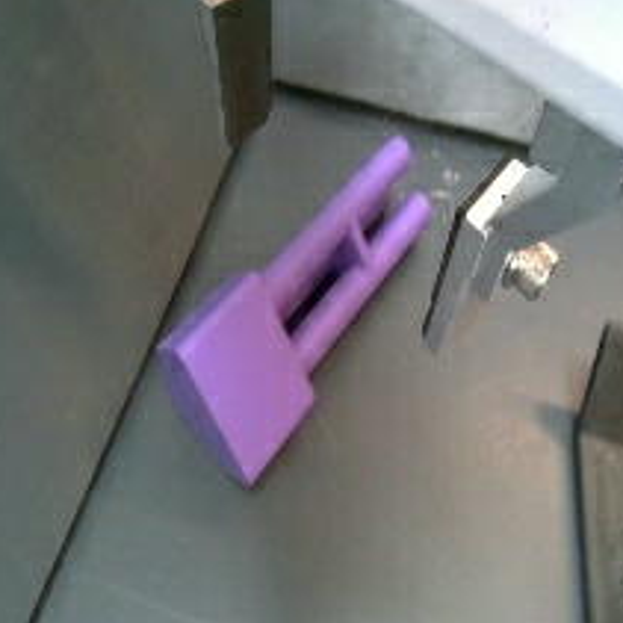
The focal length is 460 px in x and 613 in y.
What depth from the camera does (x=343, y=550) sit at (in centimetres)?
19.5

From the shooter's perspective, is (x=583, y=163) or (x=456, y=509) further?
(x=456, y=509)

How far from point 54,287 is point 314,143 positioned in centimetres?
17.4

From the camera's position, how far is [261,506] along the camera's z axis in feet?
0.660

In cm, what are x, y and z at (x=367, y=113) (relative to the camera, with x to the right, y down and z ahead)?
(3.9, -10.2, 31.8)

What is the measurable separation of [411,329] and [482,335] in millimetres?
38

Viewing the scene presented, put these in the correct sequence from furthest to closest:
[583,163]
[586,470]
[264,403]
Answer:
[586,470] > [264,403] > [583,163]

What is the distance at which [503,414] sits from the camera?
0.740 ft

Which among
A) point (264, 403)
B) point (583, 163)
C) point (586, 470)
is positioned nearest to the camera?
point (583, 163)

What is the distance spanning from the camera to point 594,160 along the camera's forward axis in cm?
8.9

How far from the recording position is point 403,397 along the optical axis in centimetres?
22.7

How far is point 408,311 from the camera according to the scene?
0.250 metres

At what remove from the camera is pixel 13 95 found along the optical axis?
7.48 inches

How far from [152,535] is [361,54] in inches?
9.89

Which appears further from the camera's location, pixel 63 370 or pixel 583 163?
pixel 63 370

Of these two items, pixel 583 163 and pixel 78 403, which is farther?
pixel 78 403

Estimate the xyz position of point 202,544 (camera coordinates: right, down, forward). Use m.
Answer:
(-0.046, 0.073, 0.193)

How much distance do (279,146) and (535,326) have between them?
0.572 ft

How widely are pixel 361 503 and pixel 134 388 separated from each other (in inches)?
4.52

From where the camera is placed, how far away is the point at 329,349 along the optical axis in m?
0.236

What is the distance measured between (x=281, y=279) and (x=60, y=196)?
101 millimetres

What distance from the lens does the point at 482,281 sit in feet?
0.397

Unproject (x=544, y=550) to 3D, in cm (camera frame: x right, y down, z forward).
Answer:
(10.0, 7.7, 19.9)
